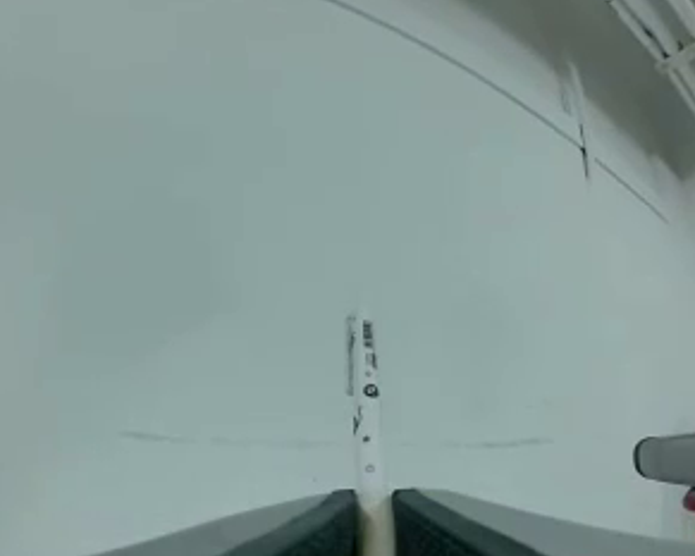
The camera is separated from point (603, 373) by 105.2 cm.
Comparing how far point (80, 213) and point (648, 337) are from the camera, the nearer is point (80, 213).
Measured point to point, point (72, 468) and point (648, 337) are 192.7 cm apart.
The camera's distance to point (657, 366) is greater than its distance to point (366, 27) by 33.8 cm.
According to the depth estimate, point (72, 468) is 44.9 cm from the camera.
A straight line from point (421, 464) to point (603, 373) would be 81.5 cm long.
